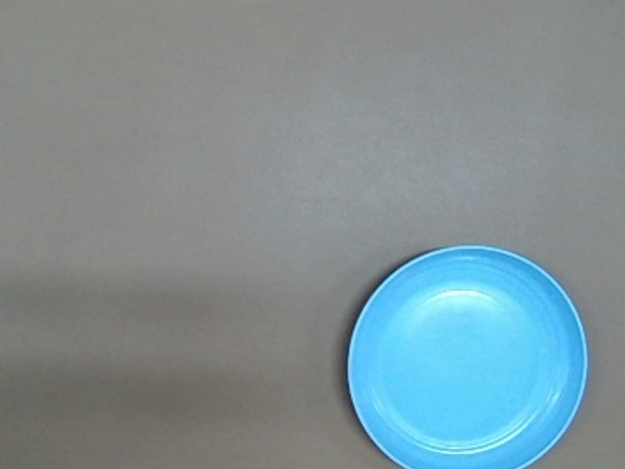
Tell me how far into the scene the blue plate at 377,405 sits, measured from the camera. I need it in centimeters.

53.7

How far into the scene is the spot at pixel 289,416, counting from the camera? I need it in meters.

0.543

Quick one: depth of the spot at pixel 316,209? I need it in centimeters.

54.0

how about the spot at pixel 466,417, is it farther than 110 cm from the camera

Nope.

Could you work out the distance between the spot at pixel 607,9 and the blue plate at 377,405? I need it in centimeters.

37.8

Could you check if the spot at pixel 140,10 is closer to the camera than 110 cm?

Yep.

